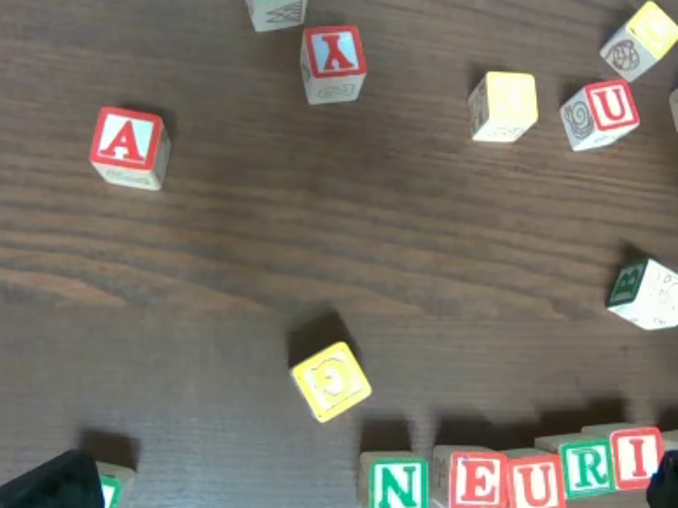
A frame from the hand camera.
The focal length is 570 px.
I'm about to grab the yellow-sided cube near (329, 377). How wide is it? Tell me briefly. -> The span of the yellow-sided cube near (329, 377) from edge to edge is 3.1 cm.
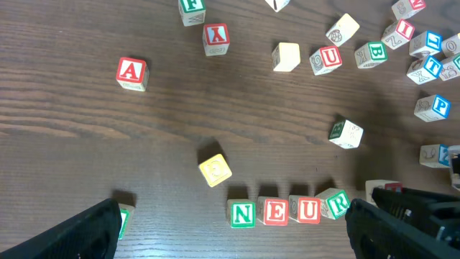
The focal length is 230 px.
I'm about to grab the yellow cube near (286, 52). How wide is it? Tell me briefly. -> The span of the yellow cube near (286, 52) from edge to edge is 3.8 cm.
